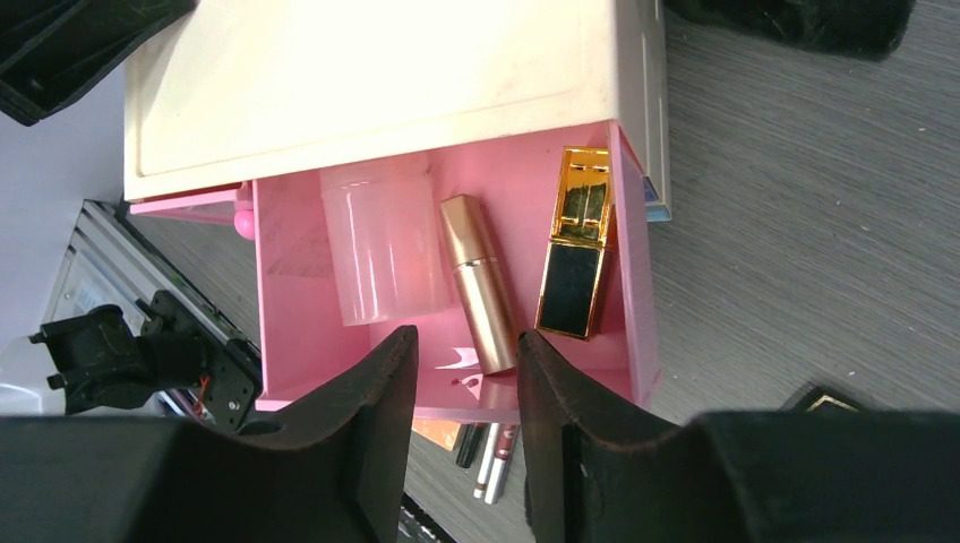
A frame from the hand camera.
Would you mind estimating how wide the rose-gold tube at (485, 300) is? Reply in plain English.

Approximately 0.019 m.

What size is the rose-gold tube at (485, 300) along its longest edge? Reply in plain English.

Estimated 0.077 m.

i need the depth for the rose-gold tube at (485, 300)
Reply in plain English.

That's 0.208 m.

